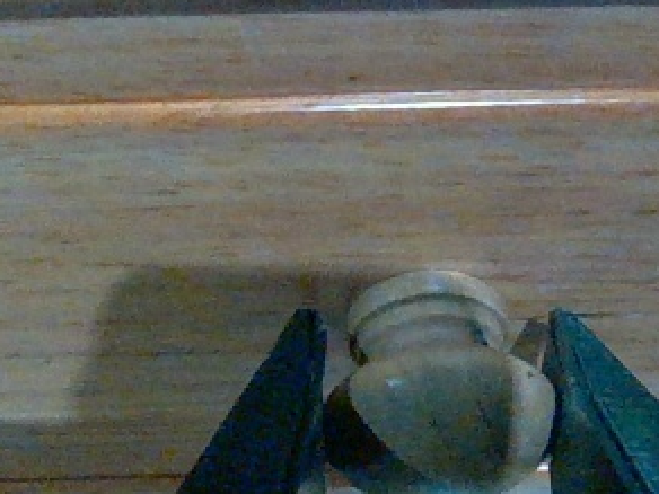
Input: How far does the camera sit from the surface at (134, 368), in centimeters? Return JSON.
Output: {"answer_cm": 11.1}
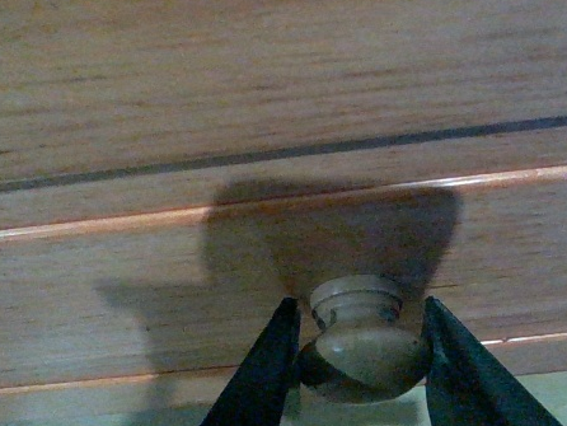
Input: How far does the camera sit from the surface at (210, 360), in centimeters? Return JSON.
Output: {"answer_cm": 12.6}
